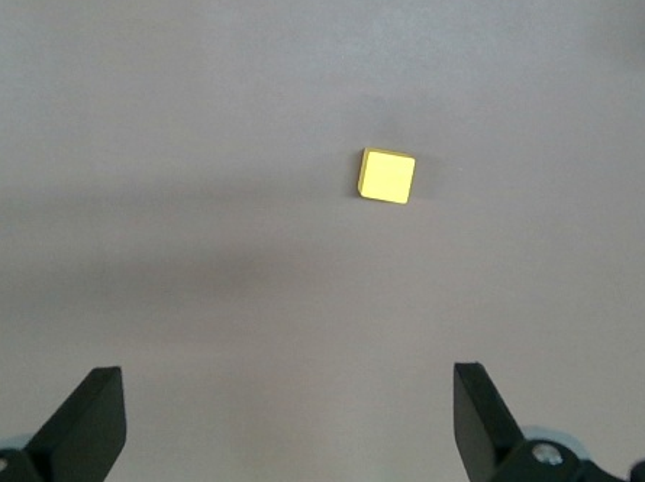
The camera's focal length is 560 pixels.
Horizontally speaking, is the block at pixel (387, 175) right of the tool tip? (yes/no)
Yes

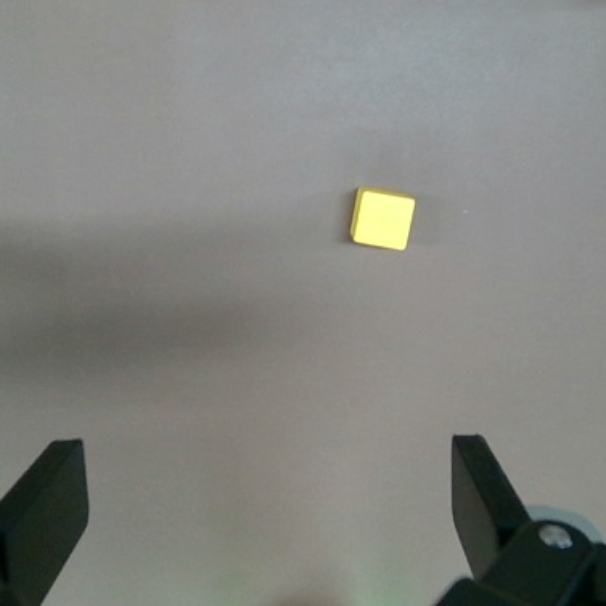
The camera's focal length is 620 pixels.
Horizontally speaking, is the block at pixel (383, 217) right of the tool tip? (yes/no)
Yes

